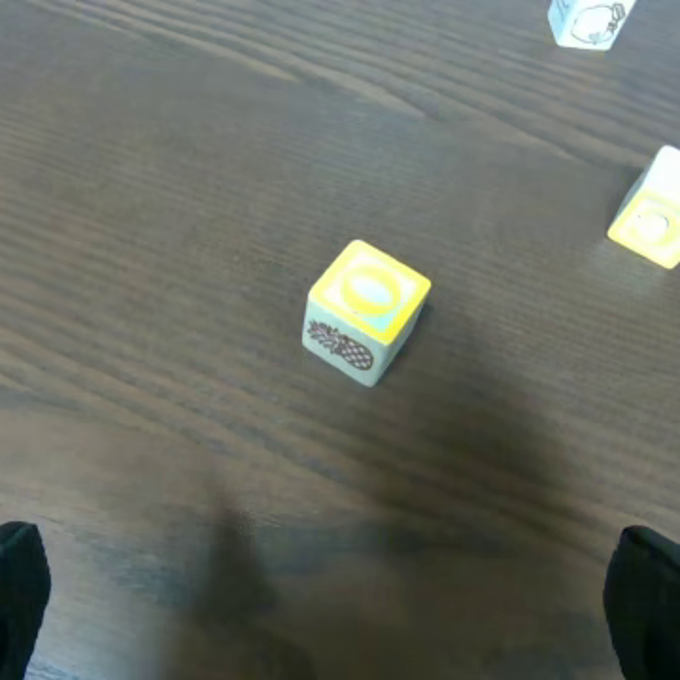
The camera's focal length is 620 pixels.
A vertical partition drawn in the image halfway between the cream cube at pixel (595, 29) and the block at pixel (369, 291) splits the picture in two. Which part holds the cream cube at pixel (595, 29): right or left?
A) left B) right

B

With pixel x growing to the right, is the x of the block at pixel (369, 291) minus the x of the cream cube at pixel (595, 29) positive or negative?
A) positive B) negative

B

